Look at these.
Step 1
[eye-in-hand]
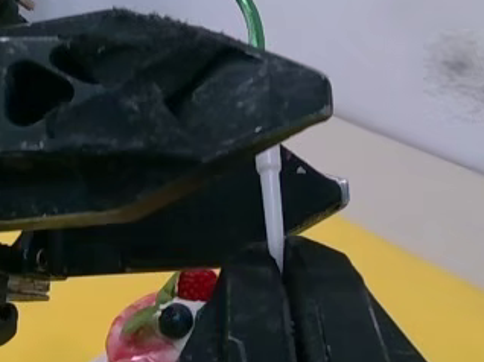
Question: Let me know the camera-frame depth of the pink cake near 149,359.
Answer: 23.7 cm

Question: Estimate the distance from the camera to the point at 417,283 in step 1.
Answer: 44.9 cm

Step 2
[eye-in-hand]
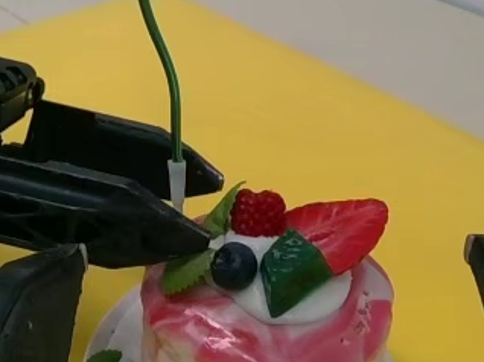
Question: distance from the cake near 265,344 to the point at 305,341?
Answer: 1.2 cm

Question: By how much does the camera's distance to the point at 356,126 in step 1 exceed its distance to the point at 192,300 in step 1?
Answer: 54.2 cm

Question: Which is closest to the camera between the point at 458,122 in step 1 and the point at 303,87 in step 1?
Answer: The point at 303,87 in step 1

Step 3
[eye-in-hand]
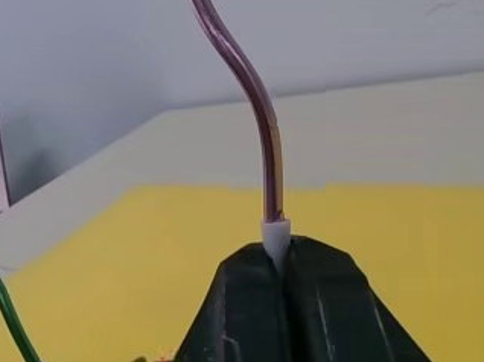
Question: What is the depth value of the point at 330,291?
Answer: 7.6 cm

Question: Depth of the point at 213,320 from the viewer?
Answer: 7.4 cm

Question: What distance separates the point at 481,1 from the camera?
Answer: 57.0 cm

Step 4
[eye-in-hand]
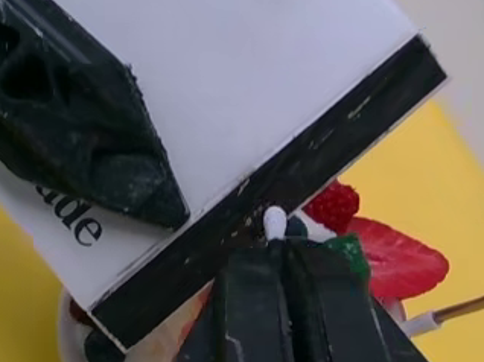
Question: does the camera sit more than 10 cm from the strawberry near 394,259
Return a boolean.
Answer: True

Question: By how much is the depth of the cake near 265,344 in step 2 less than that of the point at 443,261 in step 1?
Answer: 34.0 cm

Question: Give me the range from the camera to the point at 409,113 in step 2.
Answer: 43.3 cm

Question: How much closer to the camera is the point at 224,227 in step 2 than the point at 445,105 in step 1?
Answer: 53.1 cm

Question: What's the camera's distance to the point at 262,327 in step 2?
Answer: 17.3 cm

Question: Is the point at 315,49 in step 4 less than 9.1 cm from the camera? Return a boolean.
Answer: False

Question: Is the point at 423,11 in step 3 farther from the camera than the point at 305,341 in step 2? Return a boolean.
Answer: True

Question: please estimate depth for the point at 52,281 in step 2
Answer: 8.6 cm

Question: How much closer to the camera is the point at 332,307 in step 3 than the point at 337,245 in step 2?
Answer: 11.4 cm

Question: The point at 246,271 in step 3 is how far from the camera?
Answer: 8.2 cm

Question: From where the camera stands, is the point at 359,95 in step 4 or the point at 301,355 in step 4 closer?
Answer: The point at 301,355 in step 4

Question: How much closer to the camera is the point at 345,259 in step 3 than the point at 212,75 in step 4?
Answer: 3.1 cm

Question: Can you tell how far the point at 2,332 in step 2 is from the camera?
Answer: 6.8 cm

